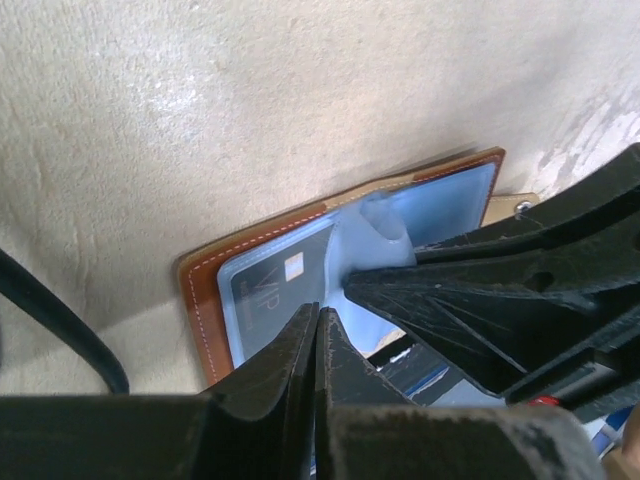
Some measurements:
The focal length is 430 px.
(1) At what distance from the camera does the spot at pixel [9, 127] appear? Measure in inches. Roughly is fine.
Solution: 4
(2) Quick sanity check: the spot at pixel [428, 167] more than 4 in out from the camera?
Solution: Yes
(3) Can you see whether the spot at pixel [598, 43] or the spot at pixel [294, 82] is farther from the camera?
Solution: spot at pixel [598, 43]
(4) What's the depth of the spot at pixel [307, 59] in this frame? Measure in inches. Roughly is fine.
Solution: 5
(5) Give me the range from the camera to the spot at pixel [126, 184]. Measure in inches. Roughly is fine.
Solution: 4
